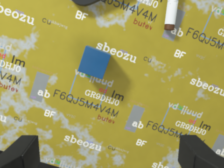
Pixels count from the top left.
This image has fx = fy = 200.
How far off is the cube at (94, 62) from whoever took this picture?
around 30.3 cm
Guess how far the marker at (170, 15) is from the lens.
around 31.7 cm
Q: distance between point (93, 100) and the marker at (170, 15)?
around 19.5 cm
What's the straight distance from the cube at (94, 62) over to point (41, 133)?
around 17.4 cm
Which object, point (168, 161) or point (157, 26), has more distance to the camera?
point (168, 161)
how far point (148, 77) from point (148, 92)
around 2.8 cm
I need the actual distance from point (163, 13) to point (168, 161), not the on-screen one.
around 28.0 cm
Tell me the distance from the camera to point (148, 92).
around 36.0 cm
